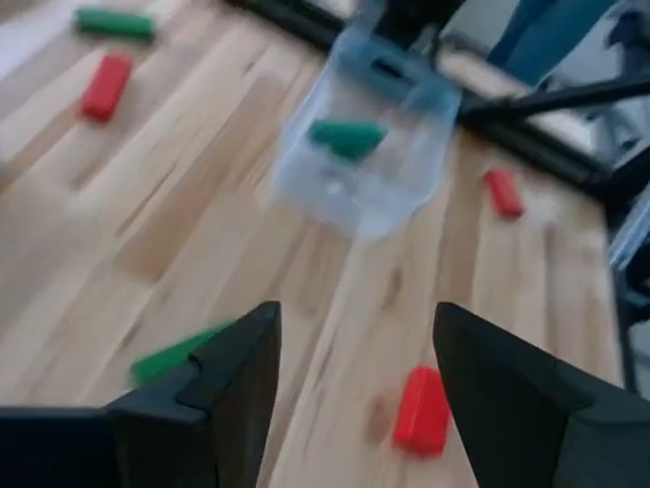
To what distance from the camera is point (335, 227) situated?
418mm

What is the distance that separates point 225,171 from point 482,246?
0.922 feet

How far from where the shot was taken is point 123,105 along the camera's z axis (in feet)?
1.33

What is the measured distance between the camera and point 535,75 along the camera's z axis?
1.68m

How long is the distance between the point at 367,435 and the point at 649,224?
455 mm

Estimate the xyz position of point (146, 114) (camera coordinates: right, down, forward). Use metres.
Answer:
(-0.167, -0.121, 0.410)

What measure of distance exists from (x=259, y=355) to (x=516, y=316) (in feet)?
1.37

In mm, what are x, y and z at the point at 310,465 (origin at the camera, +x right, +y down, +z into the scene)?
(-10, 152, 299)

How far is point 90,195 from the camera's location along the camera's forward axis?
0.35 meters

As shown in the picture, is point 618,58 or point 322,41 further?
point 618,58

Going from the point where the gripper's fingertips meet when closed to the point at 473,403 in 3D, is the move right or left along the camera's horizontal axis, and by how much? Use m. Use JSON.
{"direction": "right", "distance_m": 0.019}

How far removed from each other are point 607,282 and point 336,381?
37.8 cm

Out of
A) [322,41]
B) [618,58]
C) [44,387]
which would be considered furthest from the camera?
[618,58]

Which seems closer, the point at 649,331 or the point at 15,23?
the point at 15,23

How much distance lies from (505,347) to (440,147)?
361mm

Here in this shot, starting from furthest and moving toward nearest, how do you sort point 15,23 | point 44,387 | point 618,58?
point 618,58
point 15,23
point 44,387

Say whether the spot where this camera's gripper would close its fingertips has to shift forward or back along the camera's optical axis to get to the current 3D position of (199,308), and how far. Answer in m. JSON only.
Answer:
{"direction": "forward", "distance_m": 0.221}

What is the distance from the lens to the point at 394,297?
399mm

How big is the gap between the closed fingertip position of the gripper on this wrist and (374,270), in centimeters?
30.0

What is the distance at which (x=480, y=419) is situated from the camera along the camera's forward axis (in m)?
0.08

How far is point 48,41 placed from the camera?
0.41 m

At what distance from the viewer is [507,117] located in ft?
1.81

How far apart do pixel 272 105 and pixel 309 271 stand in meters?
0.20

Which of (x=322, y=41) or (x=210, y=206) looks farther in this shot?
(x=322, y=41)

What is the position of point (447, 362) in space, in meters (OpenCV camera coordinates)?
(0.027, 0.026, 0.097)

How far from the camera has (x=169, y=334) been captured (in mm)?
313

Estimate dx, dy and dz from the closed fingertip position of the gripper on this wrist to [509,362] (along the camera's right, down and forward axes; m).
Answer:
(0.021, 0.000, -0.036)
